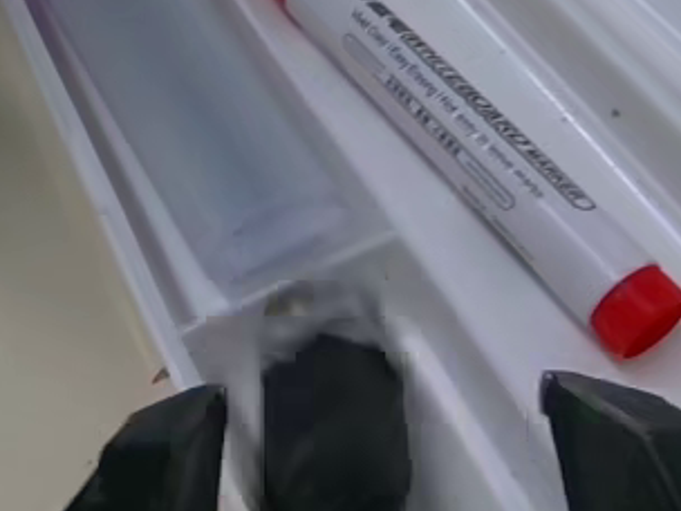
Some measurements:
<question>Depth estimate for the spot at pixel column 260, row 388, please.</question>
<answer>The spot at pixel column 260, row 388 lies at roughly 5.2 in from the camera.</answer>
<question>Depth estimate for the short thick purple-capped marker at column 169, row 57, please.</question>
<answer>The short thick purple-capped marker at column 169, row 57 lies at roughly 6.7 in from the camera.</answer>
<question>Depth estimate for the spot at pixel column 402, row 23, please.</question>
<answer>The spot at pixel column 402, row 23 lies at roughly 7.1 in from the camera.</answer>
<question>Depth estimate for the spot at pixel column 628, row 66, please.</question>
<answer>The spot at pixel column 628, row 66 lies at roughly 6.8 in from the camera.</answer>
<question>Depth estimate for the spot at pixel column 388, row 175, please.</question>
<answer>The spot at pixel column 388, row 175 lies at roughly 6.8 in from the camera.</answer>
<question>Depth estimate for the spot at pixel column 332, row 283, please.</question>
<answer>The spot at pixel column 332, row 283 lies at roughly 5.9 in from the camera.</answer>
